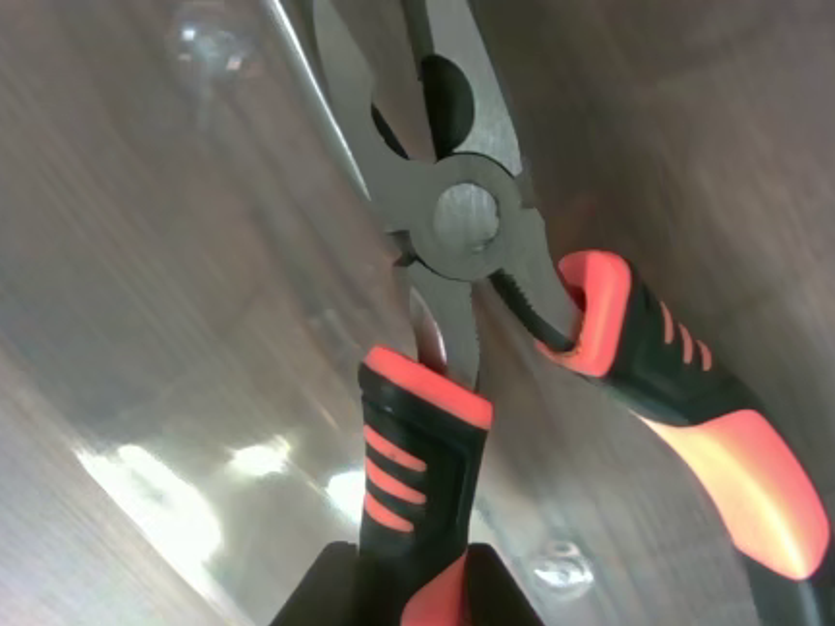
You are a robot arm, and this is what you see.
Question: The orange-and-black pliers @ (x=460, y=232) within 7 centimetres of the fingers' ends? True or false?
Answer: true

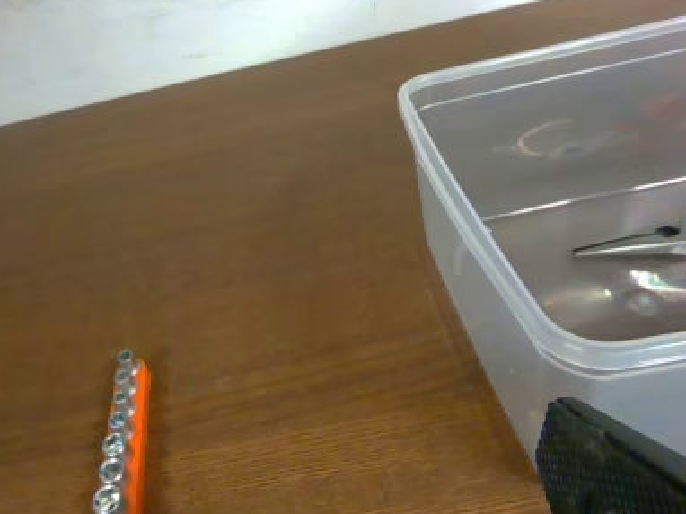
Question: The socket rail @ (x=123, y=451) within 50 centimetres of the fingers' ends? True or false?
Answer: true

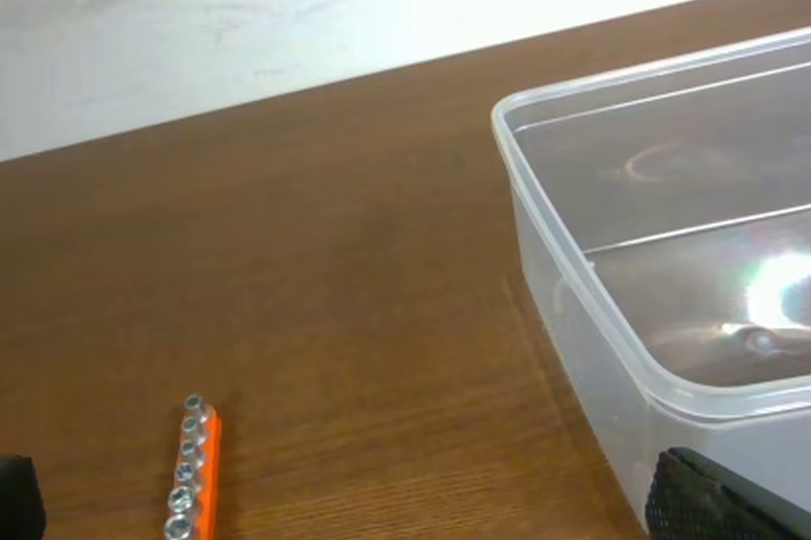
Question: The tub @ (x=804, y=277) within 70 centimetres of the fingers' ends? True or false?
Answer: true

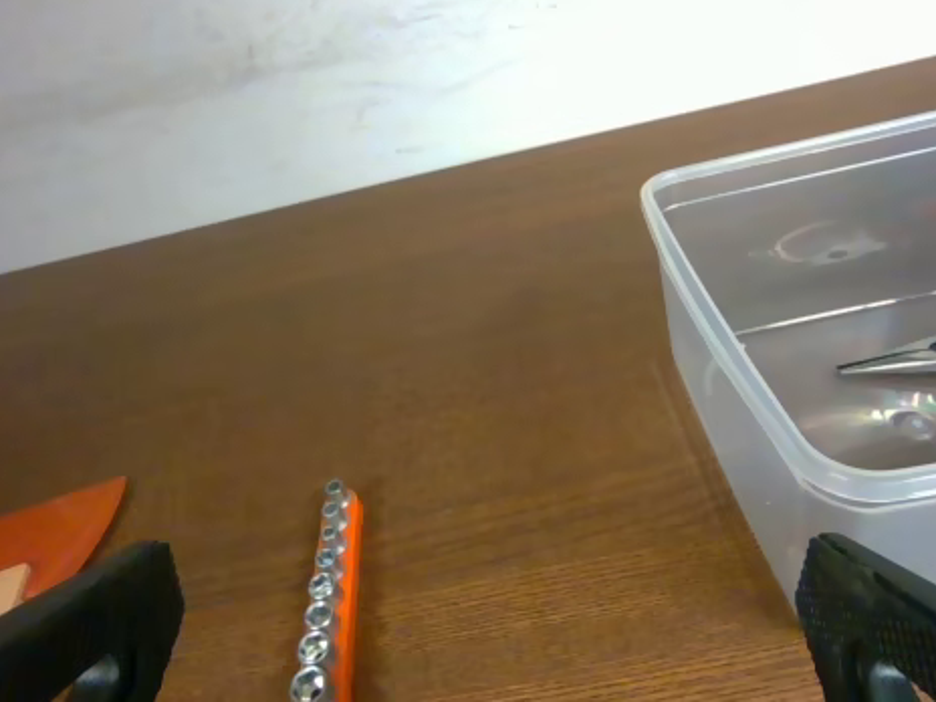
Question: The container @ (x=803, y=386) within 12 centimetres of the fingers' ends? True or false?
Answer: false

